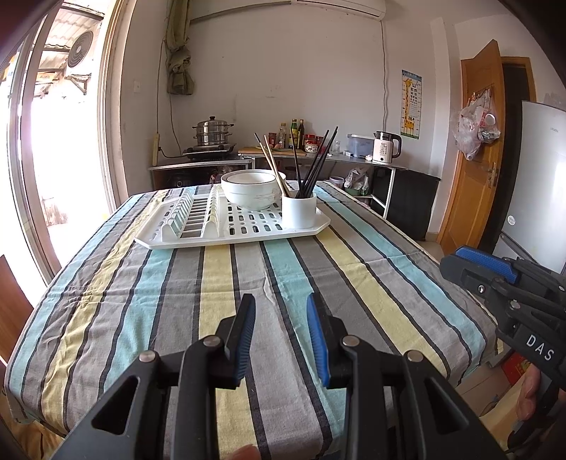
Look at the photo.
The white dish rack tray seen at x=198, y=240 vs the striped tablecloth seen at x=248, y=276: how much deeper into the scene is the first?
Options: 1.3 inches | 2.2 inches
2.2 inches

distance camera point x=423, y=374
Options: 2.1 inches | 1.0 inches | 0.5 inches
2.1 inches

Which has more distance from the camera: the kettle seen at x=386, y=147 or the white cup seen at x=299, y=211?
Options: the white cup | the kettle
the kettle

How far from the white dish rack tray seen at x=198, y=240 is the steamer pot seen at x=212, y=132?
Options: 106.6 inches | 50.3 inches
50.3 inches

How far away from the viewer does the steamer pot seen at x=212, y=132 sit?
Options: 83.0 inches | 33.0 inches | 131.7 inches | 52.3 inches
52.3 inches

Has point x=189, y=349 got more than 6.7 inches of space between it and the camera?
Options: No | Yes
No

How distant is the kettle seen at x=386, y=147 from the white cup seen at x=299, y=211?
Options: 23.0 inches | 50.1 inches | 33.9 inches | 73.9 inches
50.1 inches

Tell me the distance from the camera to point x=392, y=162.
Options: 52.8 inches | 109.8 inches
52.8 inches

